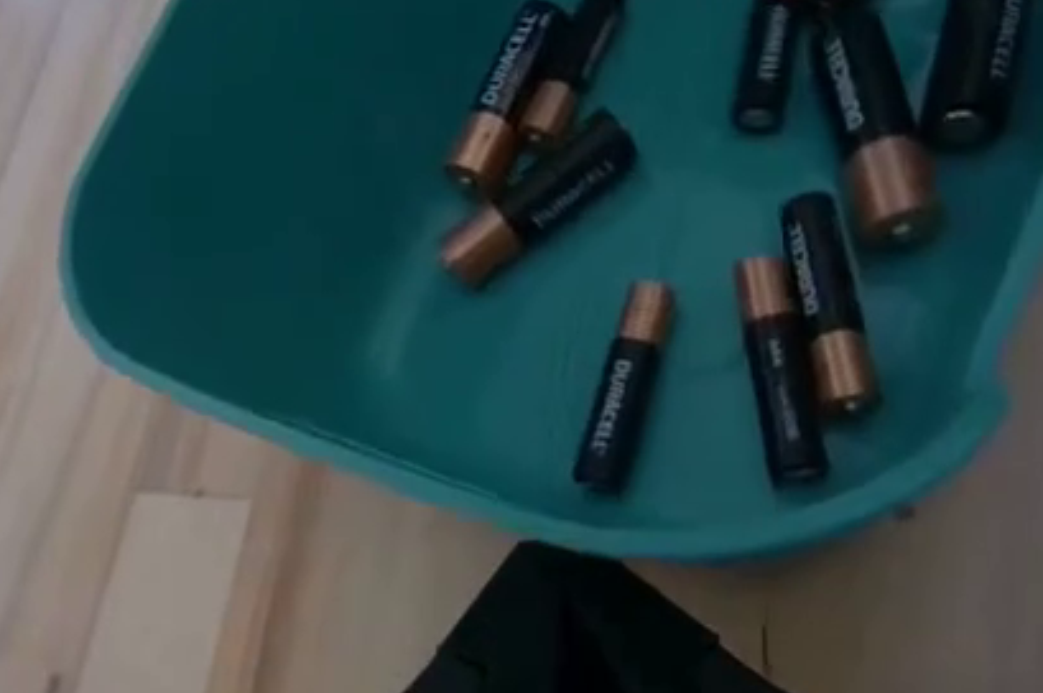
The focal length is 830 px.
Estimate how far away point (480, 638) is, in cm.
7.6
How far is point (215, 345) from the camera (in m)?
0.163
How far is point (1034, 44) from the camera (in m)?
0.155
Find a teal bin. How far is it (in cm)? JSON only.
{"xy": [266, 205], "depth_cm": 17.1}
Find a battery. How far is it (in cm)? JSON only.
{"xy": [962, 103], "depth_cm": 14.9}
